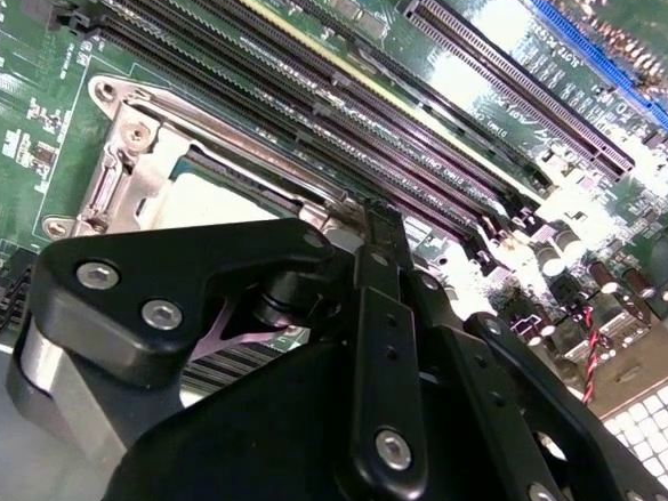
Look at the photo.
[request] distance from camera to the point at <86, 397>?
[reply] approx. 6.9 cm
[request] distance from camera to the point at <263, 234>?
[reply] approx. 10.5 cm
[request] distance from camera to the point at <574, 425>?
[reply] approx. 9.5 cm
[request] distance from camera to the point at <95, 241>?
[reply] approx. 8.0 cm
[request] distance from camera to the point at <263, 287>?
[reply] approx. 10.8 cm
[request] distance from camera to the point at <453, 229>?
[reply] approx. 16.0 cm
